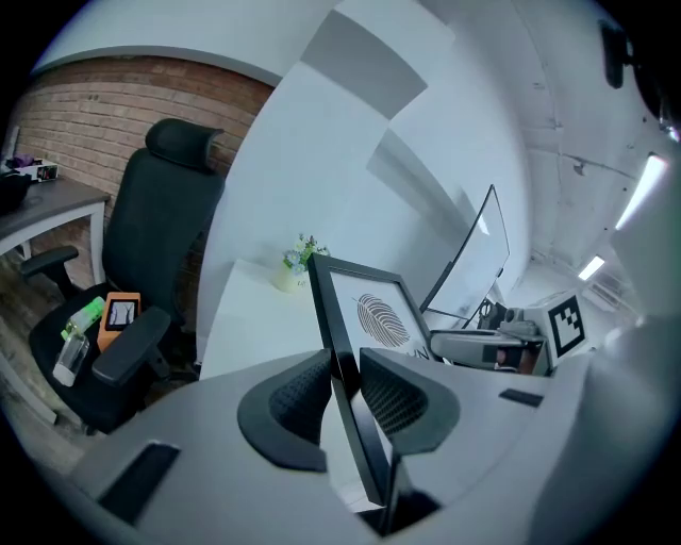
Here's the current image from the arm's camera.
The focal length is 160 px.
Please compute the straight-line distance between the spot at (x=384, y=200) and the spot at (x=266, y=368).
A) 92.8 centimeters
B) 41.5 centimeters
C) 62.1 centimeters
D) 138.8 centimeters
A)
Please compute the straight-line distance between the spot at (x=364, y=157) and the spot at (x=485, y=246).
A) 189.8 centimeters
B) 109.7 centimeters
B)
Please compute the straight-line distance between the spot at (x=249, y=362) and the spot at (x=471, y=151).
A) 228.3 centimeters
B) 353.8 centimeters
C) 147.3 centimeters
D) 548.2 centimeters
C)
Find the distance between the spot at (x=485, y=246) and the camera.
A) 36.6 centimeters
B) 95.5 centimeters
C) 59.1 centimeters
B)
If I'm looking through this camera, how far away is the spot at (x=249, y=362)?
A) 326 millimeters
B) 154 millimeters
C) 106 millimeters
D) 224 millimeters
D)
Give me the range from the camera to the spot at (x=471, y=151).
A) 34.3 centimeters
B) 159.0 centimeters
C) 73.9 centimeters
C)
